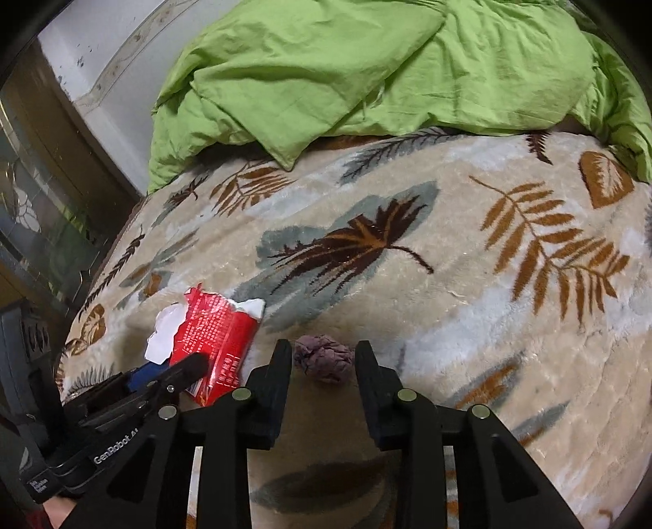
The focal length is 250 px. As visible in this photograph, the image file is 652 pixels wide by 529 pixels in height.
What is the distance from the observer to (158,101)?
0.345m

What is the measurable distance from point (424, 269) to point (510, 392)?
0.311ft

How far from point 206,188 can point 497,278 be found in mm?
395

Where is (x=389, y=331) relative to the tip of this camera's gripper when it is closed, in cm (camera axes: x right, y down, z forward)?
(3.8, -0.7, 1.0)

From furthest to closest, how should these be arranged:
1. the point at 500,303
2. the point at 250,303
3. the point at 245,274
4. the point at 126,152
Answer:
the point at 126,152, the point at 245,274, the point at 250,303, the point at 500,303

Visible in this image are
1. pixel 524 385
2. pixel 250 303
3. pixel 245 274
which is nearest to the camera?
pixel 524 385

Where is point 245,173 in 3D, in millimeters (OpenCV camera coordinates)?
(-109, -155, 326)

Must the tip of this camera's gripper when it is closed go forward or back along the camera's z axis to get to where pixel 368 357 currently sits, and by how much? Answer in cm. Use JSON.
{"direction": "back", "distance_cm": 2.7}

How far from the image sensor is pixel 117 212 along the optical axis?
0.704 metres

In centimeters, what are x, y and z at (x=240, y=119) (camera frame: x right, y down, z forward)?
(-10.3, -20.6, 25.8)

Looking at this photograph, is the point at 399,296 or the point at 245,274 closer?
the point at 399,296

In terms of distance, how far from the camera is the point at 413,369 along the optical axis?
0.400 ft

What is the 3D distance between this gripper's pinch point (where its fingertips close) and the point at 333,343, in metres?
0.008

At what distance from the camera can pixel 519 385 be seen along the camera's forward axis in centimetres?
9.2

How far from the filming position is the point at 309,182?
0.860 ft

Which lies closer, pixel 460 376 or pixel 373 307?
pixel 460 376

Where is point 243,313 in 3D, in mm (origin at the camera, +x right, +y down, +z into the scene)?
(-54, 23, 167)

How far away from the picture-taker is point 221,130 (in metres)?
0.282

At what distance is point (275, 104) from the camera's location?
0.250m

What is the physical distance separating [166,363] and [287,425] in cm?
11.1

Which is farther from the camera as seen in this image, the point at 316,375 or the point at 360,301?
the point at 360,301

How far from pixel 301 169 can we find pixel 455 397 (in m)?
0.286

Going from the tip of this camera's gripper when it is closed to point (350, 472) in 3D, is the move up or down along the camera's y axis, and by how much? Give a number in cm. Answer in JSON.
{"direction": "down", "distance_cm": 6.3}

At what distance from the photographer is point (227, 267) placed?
220 millimetres

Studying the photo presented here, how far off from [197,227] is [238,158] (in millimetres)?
145

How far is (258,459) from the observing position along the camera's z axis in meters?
0.119

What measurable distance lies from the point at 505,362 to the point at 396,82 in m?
0.333
